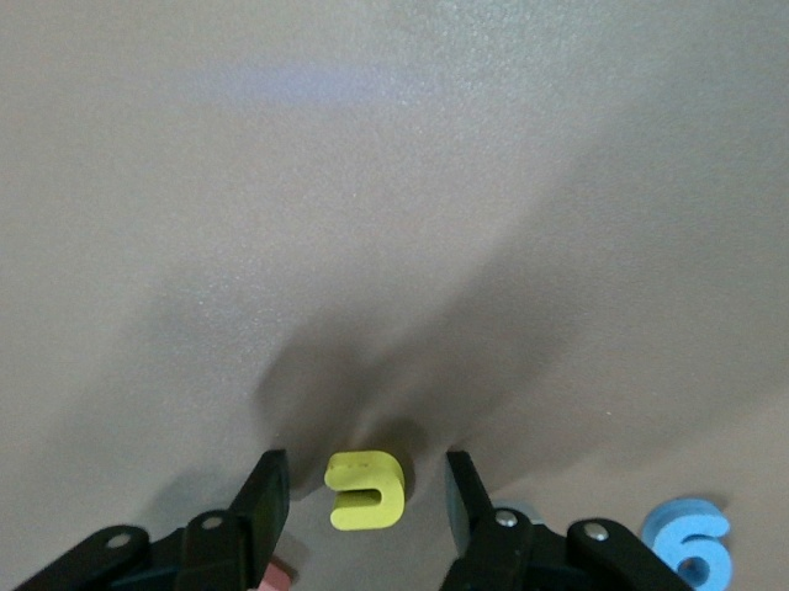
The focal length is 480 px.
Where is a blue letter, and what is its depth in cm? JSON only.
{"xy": [688, 543], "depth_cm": 14.8}
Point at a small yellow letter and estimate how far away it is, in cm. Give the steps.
Location: (370, 493)
Edge pixels: (363, 451), (368, 530)
Size in the image = sqrt((368 - 363)^2 + (530 - 451)^2) = 79 px
Actual size ≈ 2.4 cm
Depth = focal length * actual size / size in the image = 480 * 2.4 / 79 = 14.6 cm
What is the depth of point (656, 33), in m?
0.122
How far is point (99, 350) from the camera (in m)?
0.150
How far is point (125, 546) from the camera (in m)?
0.103
